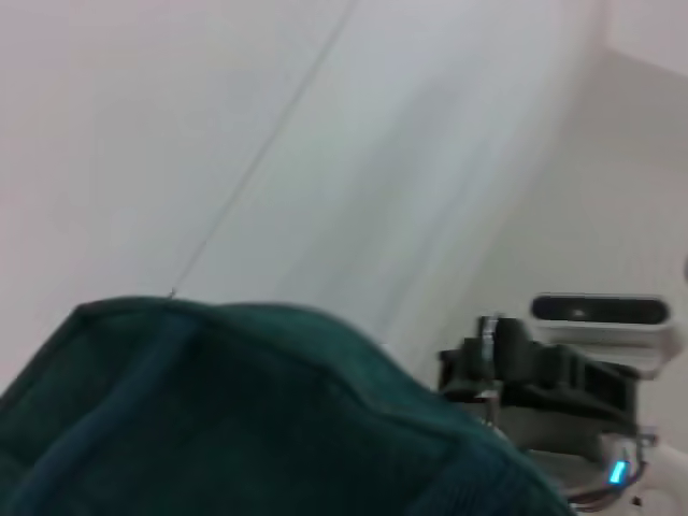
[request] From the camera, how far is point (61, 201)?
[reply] 482 mm
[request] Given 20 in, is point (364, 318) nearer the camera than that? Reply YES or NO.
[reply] NO
